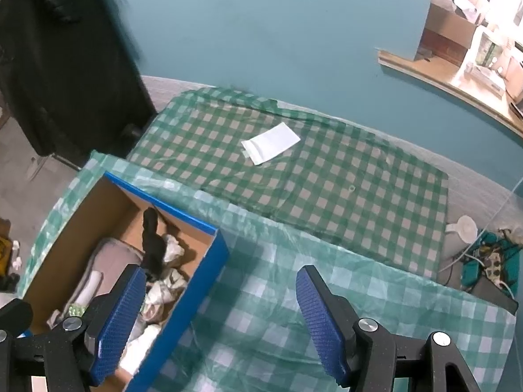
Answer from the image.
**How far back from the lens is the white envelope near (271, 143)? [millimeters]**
The camera is 929 millimeters from the white envelope near (271, 143).

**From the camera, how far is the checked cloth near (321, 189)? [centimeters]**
82.0 centimeters, roughly.

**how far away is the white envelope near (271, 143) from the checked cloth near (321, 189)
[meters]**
Somewhere around 0.242 meters.

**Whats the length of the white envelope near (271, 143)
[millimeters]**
It comes to about 193 millimeters.

